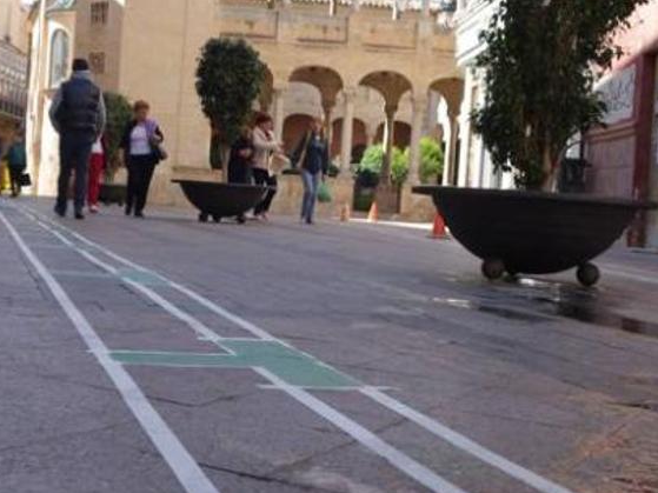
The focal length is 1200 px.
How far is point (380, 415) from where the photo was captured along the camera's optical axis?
3.42 metres

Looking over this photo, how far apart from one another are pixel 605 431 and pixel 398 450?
2.61 ft

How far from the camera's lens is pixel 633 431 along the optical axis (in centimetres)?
353

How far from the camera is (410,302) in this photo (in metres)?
6.71

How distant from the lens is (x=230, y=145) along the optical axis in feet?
73.9

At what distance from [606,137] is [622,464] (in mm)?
18739

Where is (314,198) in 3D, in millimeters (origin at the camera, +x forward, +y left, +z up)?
(20961, 248, 845)

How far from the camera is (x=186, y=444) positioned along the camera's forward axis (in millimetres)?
2930

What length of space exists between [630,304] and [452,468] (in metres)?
5.31

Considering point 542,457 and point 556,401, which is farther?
point 556,401

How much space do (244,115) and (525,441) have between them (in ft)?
64.2

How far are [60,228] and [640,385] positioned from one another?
8.12 metres

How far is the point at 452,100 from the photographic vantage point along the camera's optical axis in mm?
48182

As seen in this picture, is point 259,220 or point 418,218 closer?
point 259,220

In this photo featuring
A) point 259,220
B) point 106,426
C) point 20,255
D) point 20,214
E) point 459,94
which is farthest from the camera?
point 459,94

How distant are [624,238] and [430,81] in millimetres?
25612

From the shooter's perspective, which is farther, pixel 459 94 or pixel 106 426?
pixel 459 94

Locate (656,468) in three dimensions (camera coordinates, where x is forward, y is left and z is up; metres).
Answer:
(3.05, -0.83, -0.57)

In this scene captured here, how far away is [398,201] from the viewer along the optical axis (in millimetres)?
41857

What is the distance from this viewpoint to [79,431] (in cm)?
299

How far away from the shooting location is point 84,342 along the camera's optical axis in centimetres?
431

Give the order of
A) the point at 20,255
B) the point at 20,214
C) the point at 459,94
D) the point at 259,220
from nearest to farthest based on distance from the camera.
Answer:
1. the point at 20,255
2. the point at 20,214
3. the point at 259,220
4. the point at 459,94

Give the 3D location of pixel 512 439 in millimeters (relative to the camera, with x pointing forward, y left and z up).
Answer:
(3283, -503, -528)
